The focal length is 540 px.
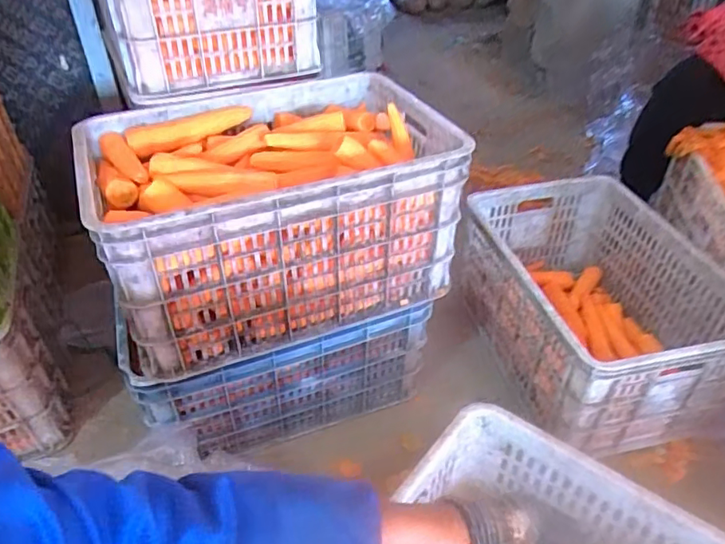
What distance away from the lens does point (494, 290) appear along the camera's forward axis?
115.1 centimetres

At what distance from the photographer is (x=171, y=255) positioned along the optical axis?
675 millimetres

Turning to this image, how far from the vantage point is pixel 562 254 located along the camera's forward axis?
53.48 inches

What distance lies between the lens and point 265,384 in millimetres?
904

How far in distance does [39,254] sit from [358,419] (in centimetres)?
80.8

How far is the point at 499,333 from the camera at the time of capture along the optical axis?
1153 mm

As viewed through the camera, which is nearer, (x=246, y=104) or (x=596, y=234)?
(x=246, y=104)

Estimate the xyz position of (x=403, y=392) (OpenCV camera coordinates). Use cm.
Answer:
(8.2, 24.3, 110.6)

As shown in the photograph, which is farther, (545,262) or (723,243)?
(545,262)

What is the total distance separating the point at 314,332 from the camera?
85.4 cm

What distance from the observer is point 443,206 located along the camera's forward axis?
81.6 centimetres

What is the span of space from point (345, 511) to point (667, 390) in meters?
0.744

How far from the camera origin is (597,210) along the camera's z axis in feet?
4.247

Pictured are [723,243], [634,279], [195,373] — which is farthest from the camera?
[634,279]

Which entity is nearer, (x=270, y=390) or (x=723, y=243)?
(x=270, y=390)

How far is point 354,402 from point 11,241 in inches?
27.11

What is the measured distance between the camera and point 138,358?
31.73 inches

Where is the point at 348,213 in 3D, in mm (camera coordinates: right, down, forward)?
(-19, -81, 754)

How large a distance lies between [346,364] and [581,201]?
701 mm

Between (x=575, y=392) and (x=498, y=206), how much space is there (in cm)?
48.6

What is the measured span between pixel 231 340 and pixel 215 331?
4.2 centimetres

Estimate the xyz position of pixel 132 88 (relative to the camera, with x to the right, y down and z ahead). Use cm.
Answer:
(-40.9, -32.6, 95.9)

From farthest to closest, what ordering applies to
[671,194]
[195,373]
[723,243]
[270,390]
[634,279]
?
[671,194]
[634,279]
[723,243]
[270,390]
[195,373]
